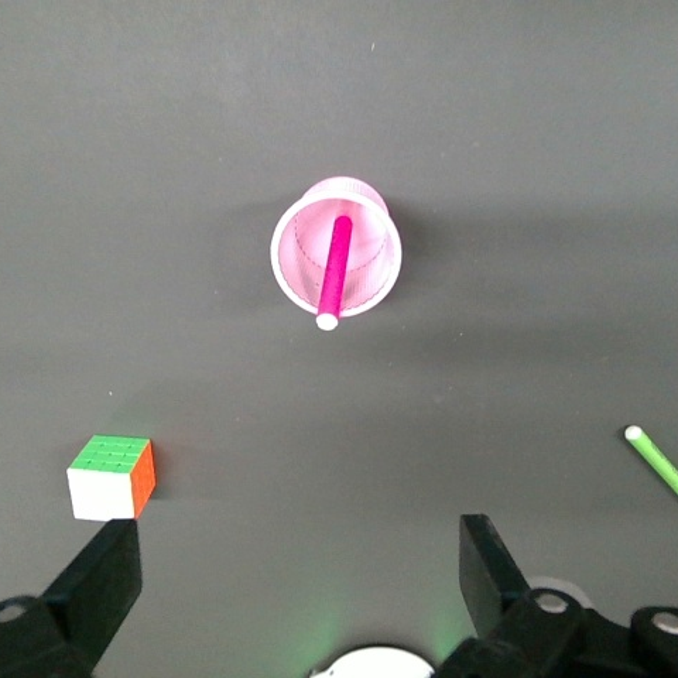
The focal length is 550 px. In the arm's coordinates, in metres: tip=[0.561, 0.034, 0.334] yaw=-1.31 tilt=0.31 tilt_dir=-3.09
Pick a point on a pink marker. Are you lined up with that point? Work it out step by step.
Pink marker: pixel (336, 264)
Going straight down, the gripper lands at: (341, 309)
Gap right in the image ≈ -0.004 m
Gap up in the image ≈ 0.025 m
Image right, in the arm's axes = (cos(yaw), sin(yaw)) = (cos(-1.31), sin(-1.31)) = (0.258, -0.966)
Image up, in the arm's axes = (-sin(yaw), cos(yaw)) = (0.966, 0.258)
Move = gap right · image right + gap up · image up = -0.004 · (0.258, -0.966) + 0.025 · (0.966, 0.258) = (0.023, 0.010) m
New position = tip + move = (0.561, 0.034) + (0.023, 0.010) = (0.584, 0.044) m
Length of the move = √(0.023² + 0.010²) = 0.025 m
Lined up (within 0.02 m)? 0.025 ≥ 0.02, so no
